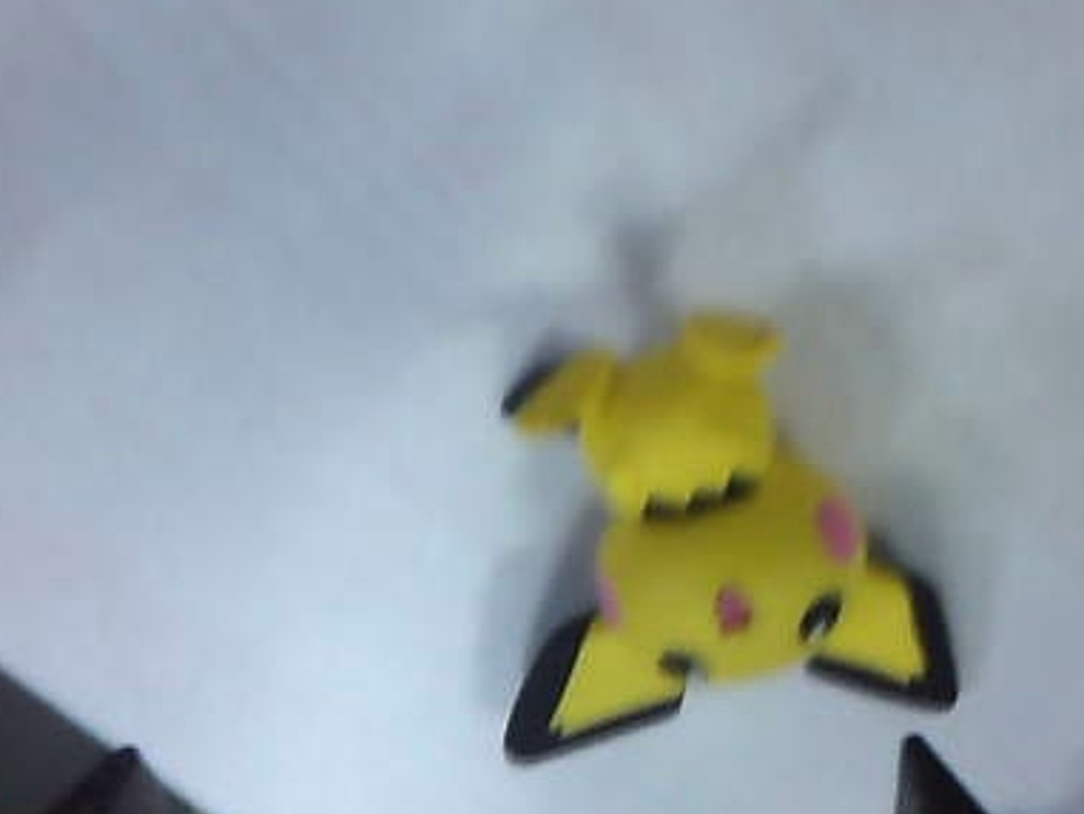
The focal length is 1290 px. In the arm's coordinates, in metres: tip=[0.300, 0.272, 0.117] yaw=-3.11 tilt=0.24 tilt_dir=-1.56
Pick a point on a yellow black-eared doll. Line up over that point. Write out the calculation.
Yellow black-eared doll: at (712, 530)
Spot straight below the gripper: (591, 389)
Gap right in the image ≈ 0.016 m
Gap up in the image ≈ -0.013 m
Image right, in the arm's axes = (cos(yaw), sin(yaw)) = (cos(-3.11), sin(-3.11)) = (-1.000, -0.032)
Image up, in the arm's axes = (-sin(yaw), cos(yaw)) = (0.032, -1.000)
Move = gap right · image right + gap up · image up = 0.016 · (-1.000, -0.032) + (-0.013) · (0.032, -1.000) = (-0.016, 0.012) m
New position = tip + move = (0.300, 0.272) + (-0.016, 0.012) = (0.284, 0.284) m
Distance to move = √((-0.016)² + 0.012²) = 0.02000 m
Already lined up (within 0.02 m)? 0.02000 ≥ 0.02, so no
